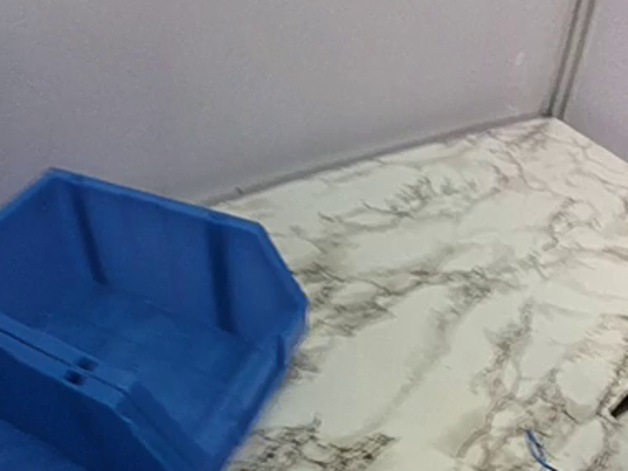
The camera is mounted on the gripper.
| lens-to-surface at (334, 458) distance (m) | 0.35 |
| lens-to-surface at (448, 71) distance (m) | 0.70 |
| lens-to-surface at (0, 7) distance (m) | 0.39 |
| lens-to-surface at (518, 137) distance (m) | 0.74 |
